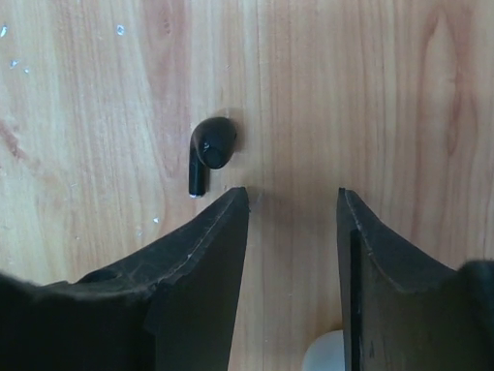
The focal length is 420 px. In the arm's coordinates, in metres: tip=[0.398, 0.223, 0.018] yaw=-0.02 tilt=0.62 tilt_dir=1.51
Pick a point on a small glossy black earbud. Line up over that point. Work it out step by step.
Small glossy black earbud: pixel (215, 133)
Spot straight below the gripper: (287, 197)
Error right in the image: about -0.024 m
Error up in the image: about 0.027 m
Image right, in the arm's axes = (cos(yaw), sin(yaw)) = (cos(-0.02), sin(-0.02)) = (1.000, -0.020)
Image up, in the arm's axes = (-sin(yaw), cos(yaw)) = (0.020, 1.000)
Move = error right * image right + error up * image up = -0.024 * (1.000, -0.020) + 0.027 * (0.020, 1.000) = (-0.023, 0.027) m
Target = tip + move = (0.398, 0.223) + (-0.023, 0.027) = (0.375, 0.250) m
Distance to move = sqrt((-0.023)^2 + 0.027^2) = 0.035 m
Lined up to begin with (within 0.02 m)? 0.035 >= 0.02, so no
